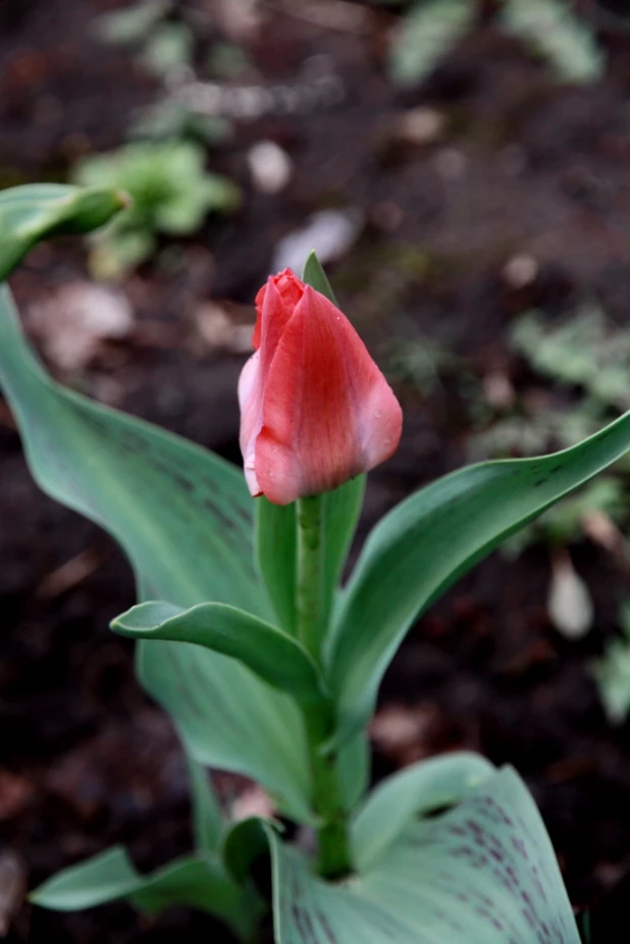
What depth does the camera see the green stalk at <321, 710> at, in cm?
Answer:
About 37.2 cm.
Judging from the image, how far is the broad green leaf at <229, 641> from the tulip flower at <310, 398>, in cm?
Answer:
I get 6.2 cm.
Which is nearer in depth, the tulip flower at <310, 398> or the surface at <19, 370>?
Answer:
The tulip flower at <310, 398>, by the look of it.
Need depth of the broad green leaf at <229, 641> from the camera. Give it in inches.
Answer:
Close to 12.9 in.
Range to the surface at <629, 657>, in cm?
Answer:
Roughly 49.9 cm from the viewpoint.
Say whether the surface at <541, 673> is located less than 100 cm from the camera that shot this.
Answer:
yes
